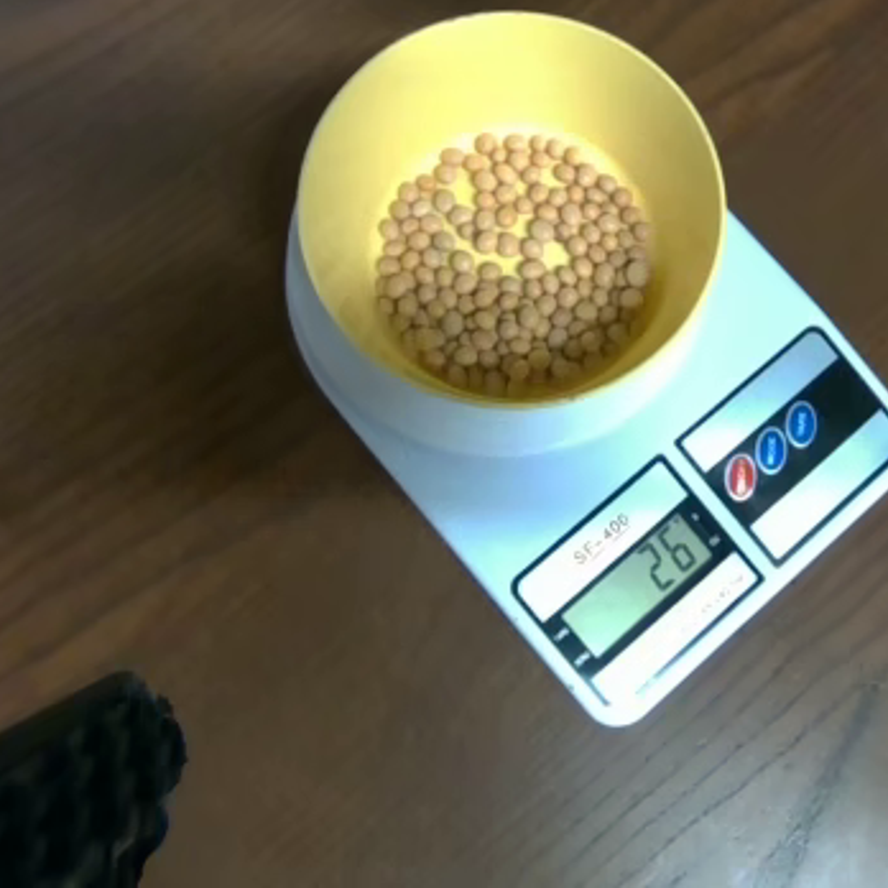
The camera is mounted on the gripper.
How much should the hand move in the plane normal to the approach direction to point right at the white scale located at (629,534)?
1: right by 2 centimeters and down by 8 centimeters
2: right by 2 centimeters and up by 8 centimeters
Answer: 1: right by 2 centimeters and down by 8 centimeters
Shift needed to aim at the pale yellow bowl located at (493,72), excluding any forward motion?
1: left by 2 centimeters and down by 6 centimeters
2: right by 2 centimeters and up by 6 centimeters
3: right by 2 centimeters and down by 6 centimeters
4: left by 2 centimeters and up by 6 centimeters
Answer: 4: left by 2 centimeters and up by 6 centimeters
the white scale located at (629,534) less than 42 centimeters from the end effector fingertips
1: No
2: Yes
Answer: 2: Yes
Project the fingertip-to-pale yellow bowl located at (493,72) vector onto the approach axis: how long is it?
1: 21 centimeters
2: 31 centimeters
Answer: 1: 21 centimeters
